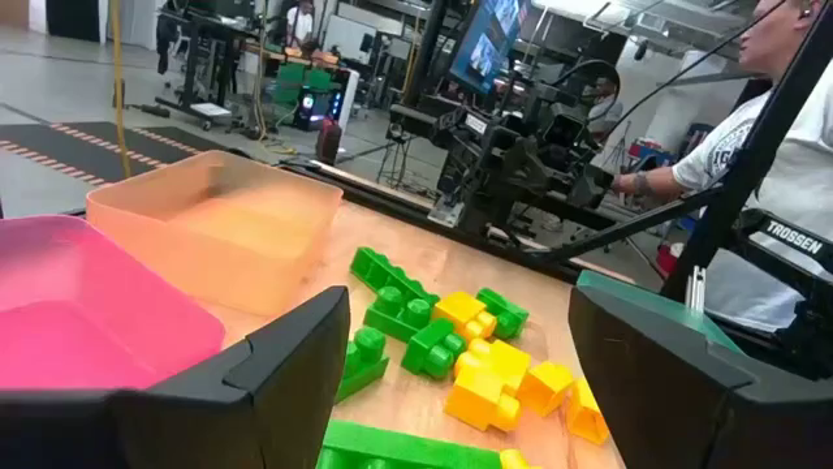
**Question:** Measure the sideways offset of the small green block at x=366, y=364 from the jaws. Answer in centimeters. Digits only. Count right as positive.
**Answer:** -5.5

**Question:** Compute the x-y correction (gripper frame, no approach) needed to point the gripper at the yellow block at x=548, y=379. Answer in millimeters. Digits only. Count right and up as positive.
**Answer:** (106, -197)

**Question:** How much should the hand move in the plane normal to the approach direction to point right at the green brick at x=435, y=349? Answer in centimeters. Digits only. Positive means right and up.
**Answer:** (0.2, -16.6)

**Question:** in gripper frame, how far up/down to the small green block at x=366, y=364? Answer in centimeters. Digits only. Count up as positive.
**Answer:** -15.7

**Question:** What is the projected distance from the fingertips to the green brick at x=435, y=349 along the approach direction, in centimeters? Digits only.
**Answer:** 22.3

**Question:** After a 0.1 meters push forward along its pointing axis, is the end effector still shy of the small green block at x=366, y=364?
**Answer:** yes

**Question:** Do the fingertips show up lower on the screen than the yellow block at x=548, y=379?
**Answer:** no

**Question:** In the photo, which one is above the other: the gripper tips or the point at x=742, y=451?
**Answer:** the gripper tips

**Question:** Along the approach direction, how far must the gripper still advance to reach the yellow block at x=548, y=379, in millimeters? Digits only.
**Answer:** 221

